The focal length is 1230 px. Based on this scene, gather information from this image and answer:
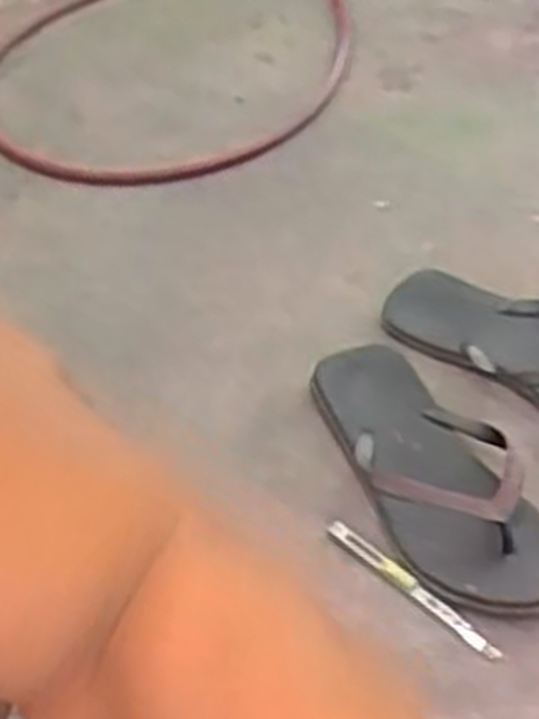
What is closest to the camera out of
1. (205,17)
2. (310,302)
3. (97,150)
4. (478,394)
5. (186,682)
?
(186,682)

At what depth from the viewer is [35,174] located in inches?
47.07

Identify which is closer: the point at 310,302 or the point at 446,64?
the point at 310,302

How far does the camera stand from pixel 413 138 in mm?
1182

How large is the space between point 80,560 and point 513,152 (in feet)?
3.041

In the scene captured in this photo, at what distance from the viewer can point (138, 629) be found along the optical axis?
0.323m

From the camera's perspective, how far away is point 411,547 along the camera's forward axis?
2.683ft

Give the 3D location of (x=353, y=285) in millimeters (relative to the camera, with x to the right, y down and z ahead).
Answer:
(73, -64, 1057)

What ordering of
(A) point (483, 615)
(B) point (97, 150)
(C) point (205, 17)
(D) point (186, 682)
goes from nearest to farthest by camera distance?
(D) point (186, 682), (A) point (483, 615), (B) point (97, 150), (C) point (205, 17)

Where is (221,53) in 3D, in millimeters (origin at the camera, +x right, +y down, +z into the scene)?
(-52, -333, 1348)

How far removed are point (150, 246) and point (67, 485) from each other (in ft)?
2.690

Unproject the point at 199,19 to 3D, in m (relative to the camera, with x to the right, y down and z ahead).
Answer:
(-0.078, -0.383, 1.396)

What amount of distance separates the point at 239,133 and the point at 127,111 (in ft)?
0.457

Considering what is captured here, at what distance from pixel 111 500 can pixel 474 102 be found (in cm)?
96.7

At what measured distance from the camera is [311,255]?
109.1 centimetres

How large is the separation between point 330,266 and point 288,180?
13.5 cm

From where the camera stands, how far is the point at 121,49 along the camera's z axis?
1373 mm

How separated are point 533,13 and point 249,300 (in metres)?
0.536

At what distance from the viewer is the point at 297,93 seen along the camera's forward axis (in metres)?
1.274

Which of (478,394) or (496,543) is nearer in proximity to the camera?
(496,543)

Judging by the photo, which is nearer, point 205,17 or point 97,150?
point 97,150

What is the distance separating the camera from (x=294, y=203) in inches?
45.05

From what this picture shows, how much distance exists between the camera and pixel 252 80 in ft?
4.274
